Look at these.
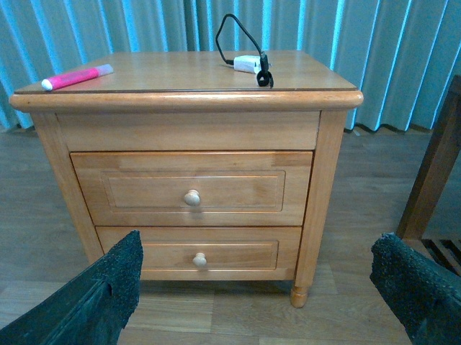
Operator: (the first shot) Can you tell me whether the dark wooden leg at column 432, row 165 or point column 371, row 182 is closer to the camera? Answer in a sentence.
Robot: Of the dark wooden leg at column 432, row 165 and point column 371, row 182, the one in front from the camera's view is the dark wooden leg at column 432, row 165.
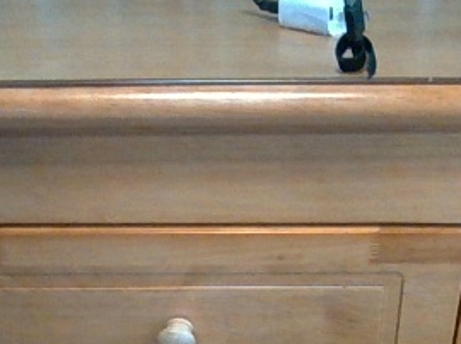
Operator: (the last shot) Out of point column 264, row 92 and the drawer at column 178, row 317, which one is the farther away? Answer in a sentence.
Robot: Of point column 264, row 92 and the drawer at column 178, row 317, the camera is farther from the drawer at column 178, row 317.
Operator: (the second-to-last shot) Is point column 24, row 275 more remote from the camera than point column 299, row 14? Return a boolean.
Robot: false
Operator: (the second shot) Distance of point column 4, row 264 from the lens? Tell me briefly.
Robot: The camera depth at point column 4, row 264 is 43.4 centimeters.
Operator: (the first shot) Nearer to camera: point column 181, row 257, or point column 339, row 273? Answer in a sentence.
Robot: Of the two, point column 181, row 257 and point column 339, row 273, the one nearest the camera is point column 181, row 257.
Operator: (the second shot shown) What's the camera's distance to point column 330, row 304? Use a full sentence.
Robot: The distance from the camera to point column 330, row 304 comes out to 43.1 centimeters.
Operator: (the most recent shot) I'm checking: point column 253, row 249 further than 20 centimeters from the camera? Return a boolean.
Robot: true
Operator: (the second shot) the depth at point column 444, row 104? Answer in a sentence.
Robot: Seen from the camera, point column 444, row 104 lies at a depth of 36.2 centimeters.
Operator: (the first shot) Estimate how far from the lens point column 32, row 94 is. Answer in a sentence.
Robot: The picture puts point column 32, row 94 at a depth of 38.5 centimeters.
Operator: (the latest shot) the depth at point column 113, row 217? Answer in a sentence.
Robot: The estimated depth of point column 113, row 217 from the camera is 41.8 centimeters.
